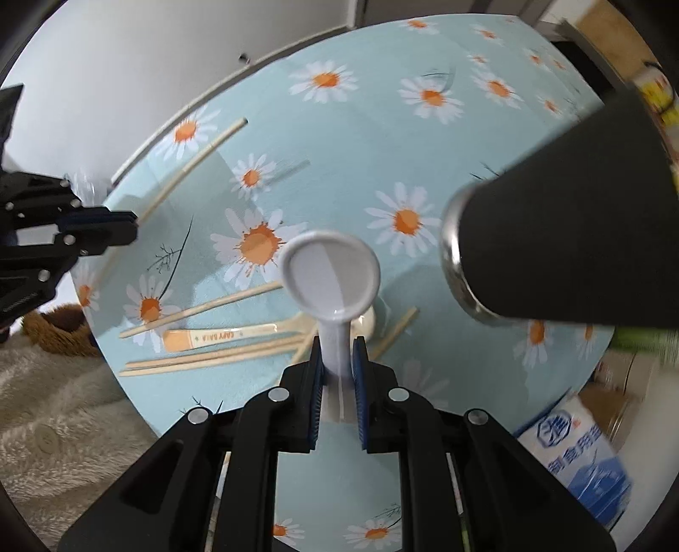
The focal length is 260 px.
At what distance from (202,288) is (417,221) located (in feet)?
0.530

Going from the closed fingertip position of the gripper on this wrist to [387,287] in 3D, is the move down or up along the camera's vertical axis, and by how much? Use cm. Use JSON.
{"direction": "up", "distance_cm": 3.3}

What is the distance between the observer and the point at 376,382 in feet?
0.288

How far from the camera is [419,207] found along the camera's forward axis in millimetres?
178

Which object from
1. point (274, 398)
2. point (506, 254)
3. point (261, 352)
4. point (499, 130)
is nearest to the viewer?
point (274, 398)

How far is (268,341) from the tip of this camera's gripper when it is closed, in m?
0.058

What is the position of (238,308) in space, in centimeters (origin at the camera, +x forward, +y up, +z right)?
(16.9, -1.8, -6.7)

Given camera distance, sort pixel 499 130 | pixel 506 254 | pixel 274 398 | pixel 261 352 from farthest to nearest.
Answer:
1. pixel 499 130
2. pixel 261 352
3. pixel 506 254
4. pixel 274 398

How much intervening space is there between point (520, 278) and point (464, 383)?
9.9 cm

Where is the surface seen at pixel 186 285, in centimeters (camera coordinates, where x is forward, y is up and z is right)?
(16.9, -0.2, -11.0)

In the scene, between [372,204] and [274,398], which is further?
[372,204]

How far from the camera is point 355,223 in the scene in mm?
175

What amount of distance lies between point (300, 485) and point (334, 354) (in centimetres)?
15.1

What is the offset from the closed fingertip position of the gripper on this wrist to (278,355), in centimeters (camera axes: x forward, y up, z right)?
(3.9, -1.3, -4.0)

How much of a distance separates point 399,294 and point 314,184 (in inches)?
3.84

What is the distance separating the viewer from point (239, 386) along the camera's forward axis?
16.6 cm

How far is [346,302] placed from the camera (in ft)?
0.294

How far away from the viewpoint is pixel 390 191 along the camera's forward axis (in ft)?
0.582

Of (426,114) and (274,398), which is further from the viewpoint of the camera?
(426,114)

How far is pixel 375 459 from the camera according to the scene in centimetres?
16.7

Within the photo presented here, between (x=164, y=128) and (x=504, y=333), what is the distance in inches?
13.81

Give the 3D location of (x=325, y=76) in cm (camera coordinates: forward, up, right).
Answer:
(18.1, 18.6, -1.0)

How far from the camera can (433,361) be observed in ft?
0.565

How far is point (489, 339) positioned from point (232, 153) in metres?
0.249

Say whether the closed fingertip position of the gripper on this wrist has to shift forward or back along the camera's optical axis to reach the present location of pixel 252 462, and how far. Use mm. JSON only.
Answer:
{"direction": "back", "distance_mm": 80}

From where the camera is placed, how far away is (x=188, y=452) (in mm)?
48
